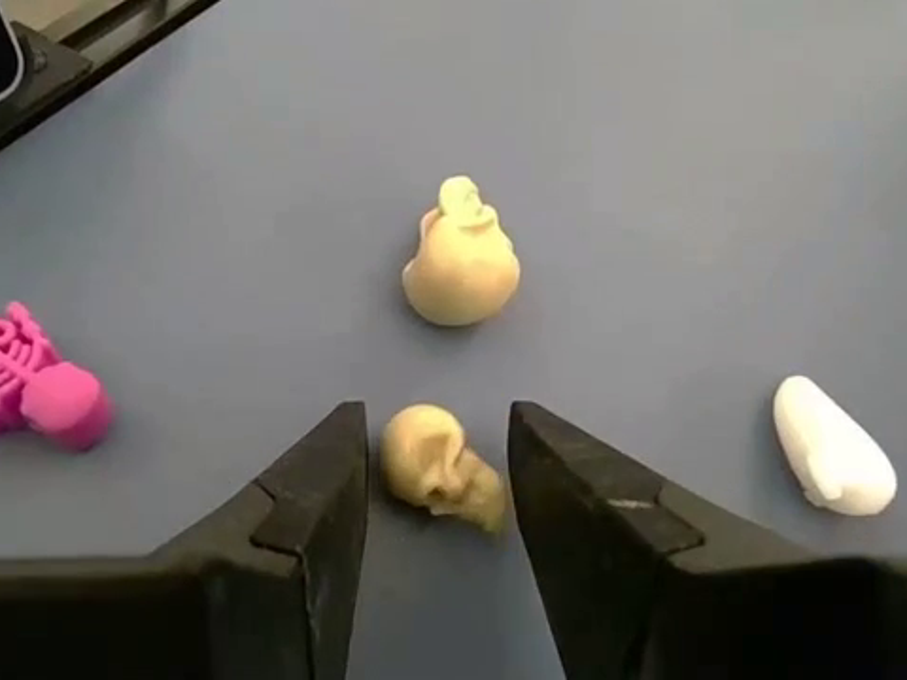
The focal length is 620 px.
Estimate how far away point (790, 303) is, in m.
0.146
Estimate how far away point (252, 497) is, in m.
0.071
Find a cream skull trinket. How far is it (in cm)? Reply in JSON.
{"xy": [441, 469], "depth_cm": 10.2}
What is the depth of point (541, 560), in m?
0.091
